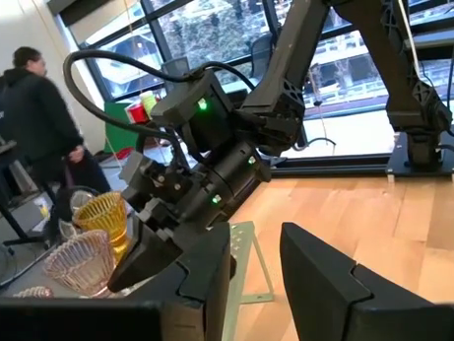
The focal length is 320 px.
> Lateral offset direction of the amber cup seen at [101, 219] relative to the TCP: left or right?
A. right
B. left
B
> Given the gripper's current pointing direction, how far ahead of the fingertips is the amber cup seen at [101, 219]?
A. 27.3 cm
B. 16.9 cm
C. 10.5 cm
A
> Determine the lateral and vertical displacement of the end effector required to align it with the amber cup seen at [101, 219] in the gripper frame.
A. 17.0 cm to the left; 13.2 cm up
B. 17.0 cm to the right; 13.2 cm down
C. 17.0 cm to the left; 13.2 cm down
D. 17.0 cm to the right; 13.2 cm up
C
